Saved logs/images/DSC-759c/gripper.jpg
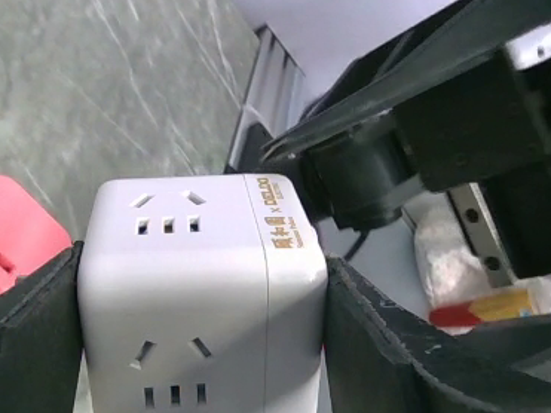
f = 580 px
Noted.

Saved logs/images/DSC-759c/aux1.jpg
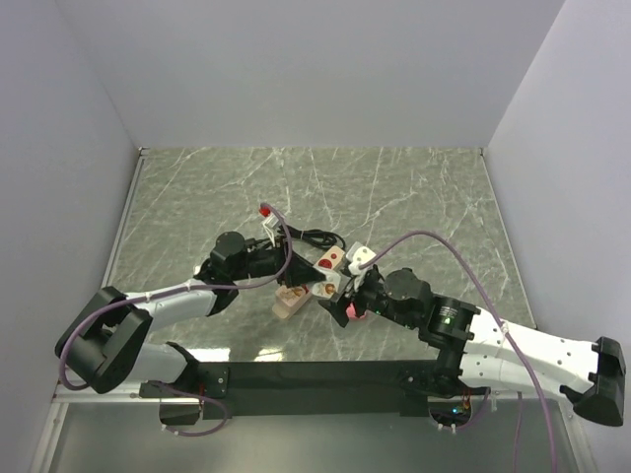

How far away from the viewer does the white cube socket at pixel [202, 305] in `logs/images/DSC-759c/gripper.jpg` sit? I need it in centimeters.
12.9
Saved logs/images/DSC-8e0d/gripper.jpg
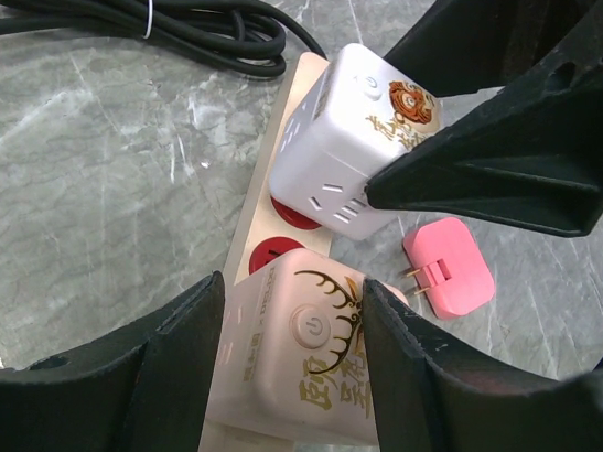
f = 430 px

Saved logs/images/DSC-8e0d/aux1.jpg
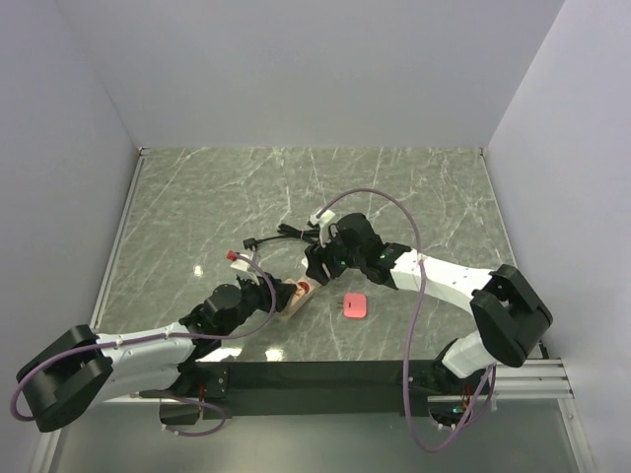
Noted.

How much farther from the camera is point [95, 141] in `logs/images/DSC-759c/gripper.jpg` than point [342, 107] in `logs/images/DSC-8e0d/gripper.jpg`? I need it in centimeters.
23.1
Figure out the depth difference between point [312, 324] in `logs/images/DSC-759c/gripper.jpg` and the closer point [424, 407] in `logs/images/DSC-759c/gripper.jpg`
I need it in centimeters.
6.2
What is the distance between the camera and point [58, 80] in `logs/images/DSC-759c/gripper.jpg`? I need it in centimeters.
37.8
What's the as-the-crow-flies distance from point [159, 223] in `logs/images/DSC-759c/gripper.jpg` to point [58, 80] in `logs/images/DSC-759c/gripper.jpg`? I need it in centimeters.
27.9
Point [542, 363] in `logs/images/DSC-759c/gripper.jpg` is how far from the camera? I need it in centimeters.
17.1
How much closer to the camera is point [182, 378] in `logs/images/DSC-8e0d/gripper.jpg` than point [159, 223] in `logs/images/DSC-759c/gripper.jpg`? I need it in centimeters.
3.7
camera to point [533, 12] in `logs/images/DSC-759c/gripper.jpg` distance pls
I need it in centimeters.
16.4
